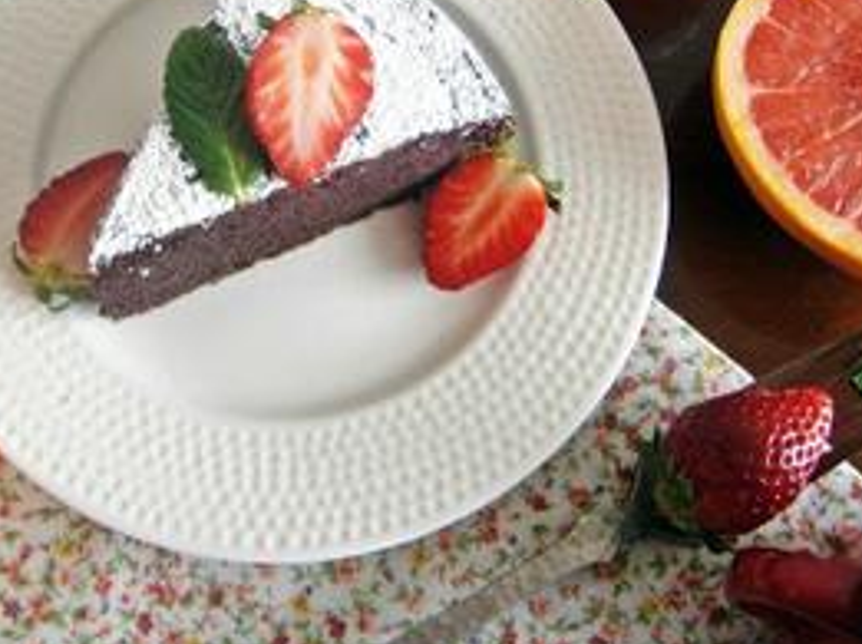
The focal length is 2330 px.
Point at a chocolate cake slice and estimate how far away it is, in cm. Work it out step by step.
Location: (371, 160)
Edge pixels: (100, 302), (437, 8)
Apparent size = √((437 - 100)² + (302 - 8)²) = 447 px
Physical size ≈ 11.9 cm
Depth = focal length · physical size / apparent size = 2330 · 11.9 / 447 = 62.0 cm
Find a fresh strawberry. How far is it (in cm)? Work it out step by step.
Location: (738, 460)
Edge pixels: (655, 510), (830, 404)
Apparent size = √((830 - 655)² + (510 - 404)²) = 205 px
Physical size ≈ 4.9 cm
Depth = focal length · physical size / apparent size = 2330 · 4.9 / 205 = 55.7 cm
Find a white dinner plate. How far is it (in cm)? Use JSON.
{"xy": [318, 322], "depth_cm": 61.4}
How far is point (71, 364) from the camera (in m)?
0.60
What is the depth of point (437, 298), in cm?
61.6
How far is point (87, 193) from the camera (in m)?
0.61
